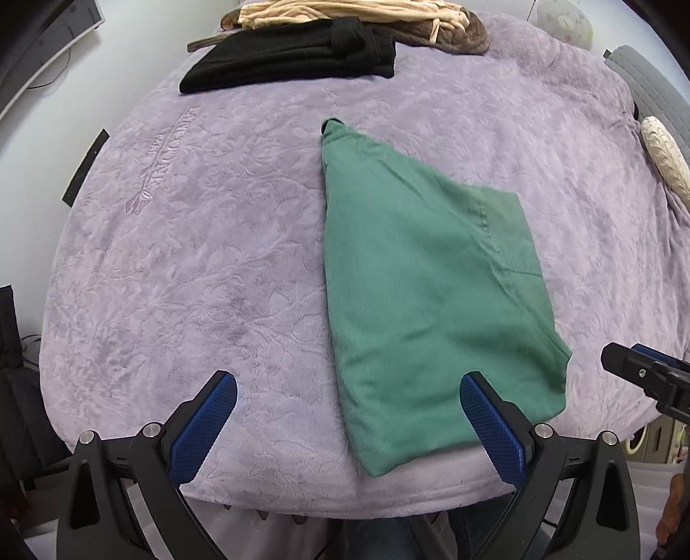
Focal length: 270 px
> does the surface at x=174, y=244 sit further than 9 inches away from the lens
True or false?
true
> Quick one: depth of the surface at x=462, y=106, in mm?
The camera is 400 millimetres from the surface at x=462, y=106.
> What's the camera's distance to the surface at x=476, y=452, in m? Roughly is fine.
Depth: 0.20 metres.
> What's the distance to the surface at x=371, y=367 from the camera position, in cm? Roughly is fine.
It's 18 centimetres away.
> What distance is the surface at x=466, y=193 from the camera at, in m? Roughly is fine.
Roughly 0.27 metres.
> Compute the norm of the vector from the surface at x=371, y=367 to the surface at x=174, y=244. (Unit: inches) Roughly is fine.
Somewhere around 11 inches.
